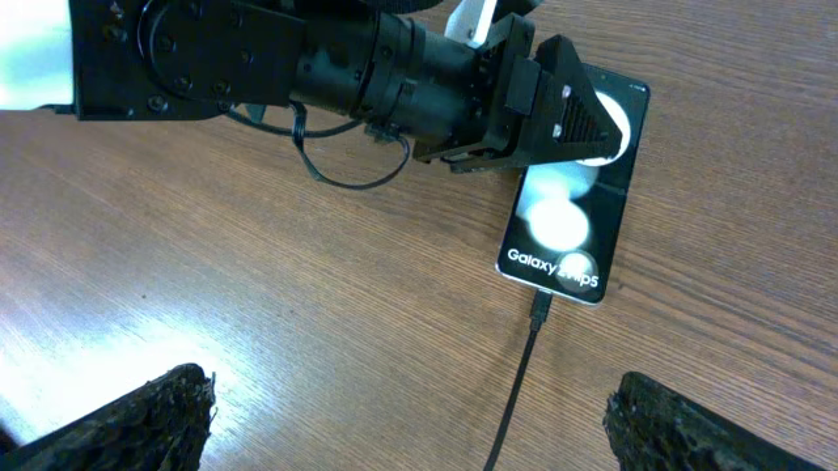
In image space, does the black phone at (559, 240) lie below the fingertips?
No.
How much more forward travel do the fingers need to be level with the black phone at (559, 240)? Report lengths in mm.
185 mm.
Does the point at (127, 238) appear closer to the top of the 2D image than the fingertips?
Yes.
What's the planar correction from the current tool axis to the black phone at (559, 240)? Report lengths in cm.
It's 9.5 cm right and 5.0 cm down.
